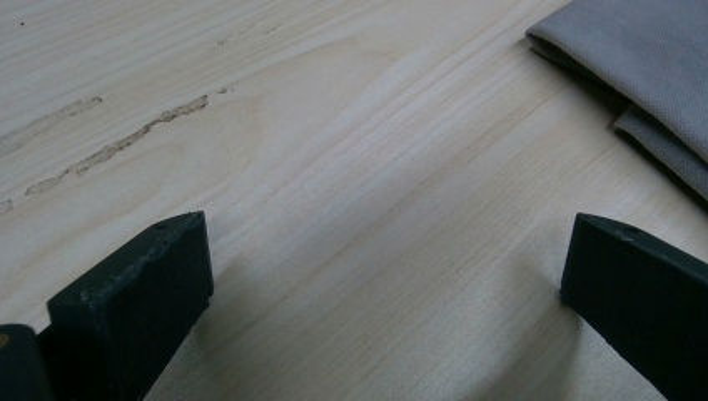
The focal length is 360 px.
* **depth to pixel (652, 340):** 0.064 m
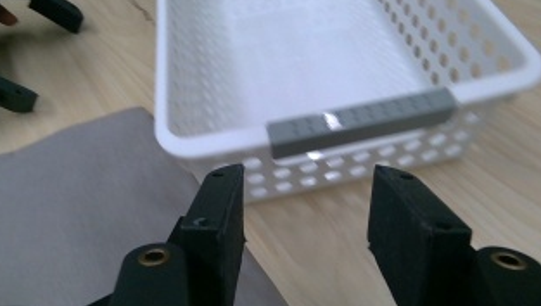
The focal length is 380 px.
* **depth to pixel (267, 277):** 0.192 m
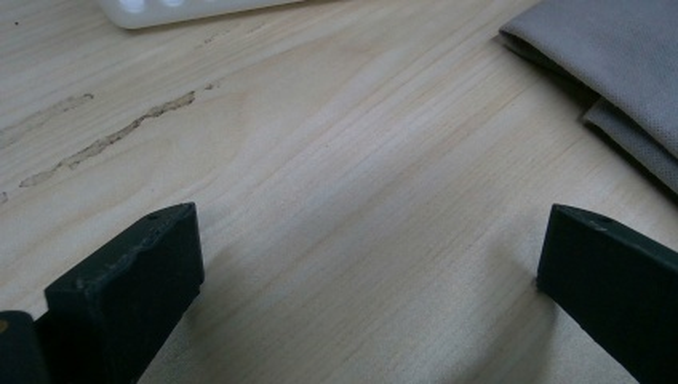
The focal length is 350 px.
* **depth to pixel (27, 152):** 0.115 m
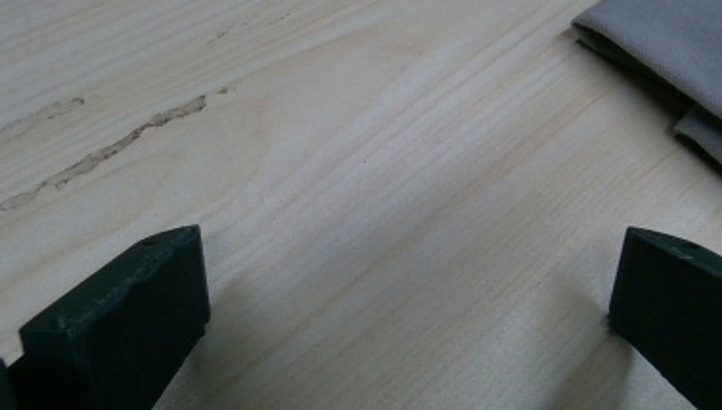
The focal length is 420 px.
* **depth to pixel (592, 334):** 0.093 m
